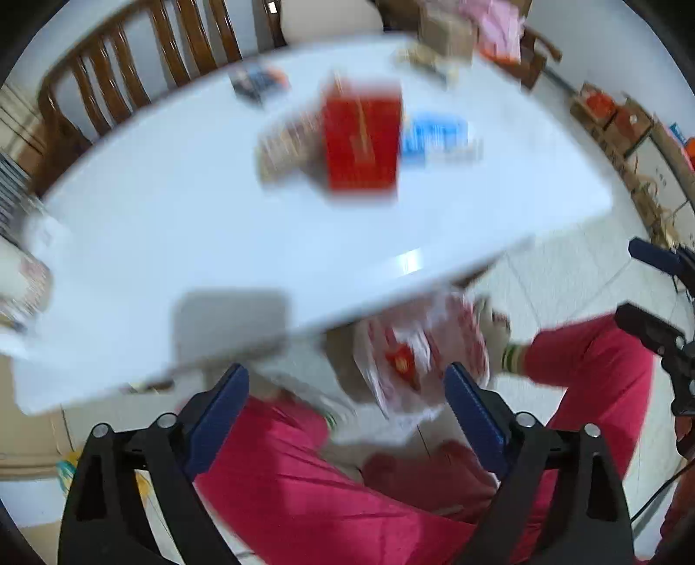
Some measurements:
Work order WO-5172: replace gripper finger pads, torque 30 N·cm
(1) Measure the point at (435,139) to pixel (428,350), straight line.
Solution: 51.9 centimeters
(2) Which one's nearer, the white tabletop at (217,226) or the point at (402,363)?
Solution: The white tabletop
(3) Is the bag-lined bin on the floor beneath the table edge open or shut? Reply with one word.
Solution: Open
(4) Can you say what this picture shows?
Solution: It shows a blurry view from above of a white table with a few items on it, with my gripper's black and blue fingers in front and someone's bright pink-clad legs below.
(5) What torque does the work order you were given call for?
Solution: The work order calls for a torque of 30 N·cm.
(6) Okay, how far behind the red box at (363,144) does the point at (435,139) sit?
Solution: 4.1 centimeters
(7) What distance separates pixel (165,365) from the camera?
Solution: 18.7 centimeters
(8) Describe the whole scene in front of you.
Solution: A white table with a curved edge fills much of the view, with several small items grouped towards its far side and wooden chairs beyond it. Below the near edge are legs in bright pink trousers and a bin with a plastic bag on a pale tiled floor. Cardboard boxes and other belongings sit along the right side, and black gripper parts show at the bottom and right.
